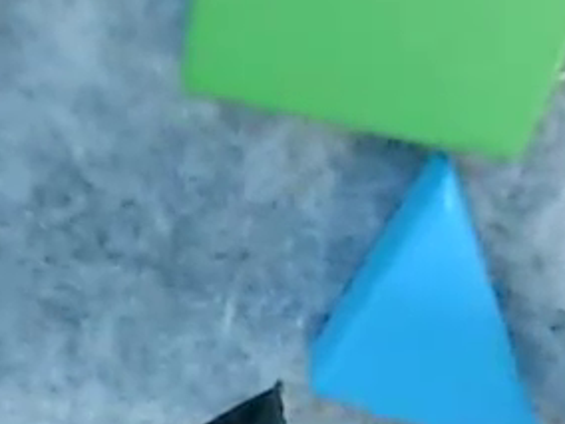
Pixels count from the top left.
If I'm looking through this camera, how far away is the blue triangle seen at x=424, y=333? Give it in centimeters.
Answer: Depth: 10.7 cm.
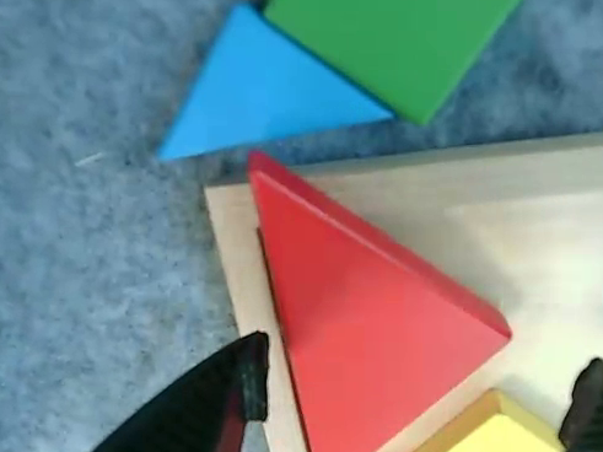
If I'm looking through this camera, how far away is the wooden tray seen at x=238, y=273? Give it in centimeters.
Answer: Depth: 12.1 cm.
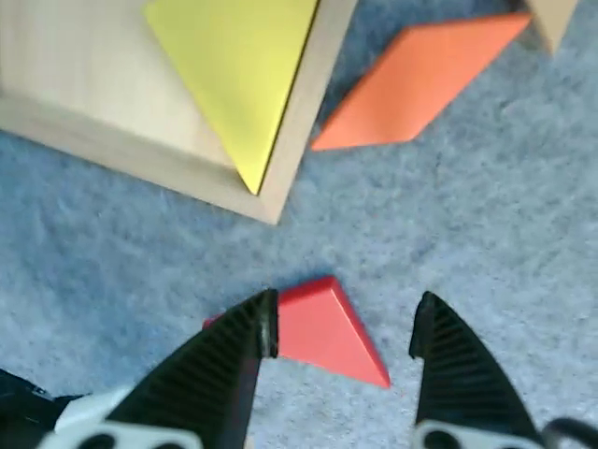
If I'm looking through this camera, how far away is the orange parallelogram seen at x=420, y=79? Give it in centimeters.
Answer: Depth: 13.1 cm.
